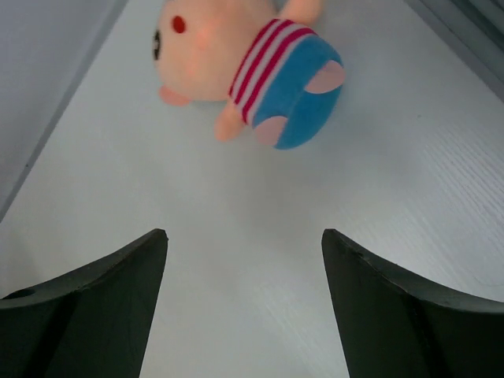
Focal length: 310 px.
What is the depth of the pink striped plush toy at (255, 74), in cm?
23.5
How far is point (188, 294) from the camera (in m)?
0.369
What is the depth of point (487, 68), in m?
0.211
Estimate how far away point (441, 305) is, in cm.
5.9
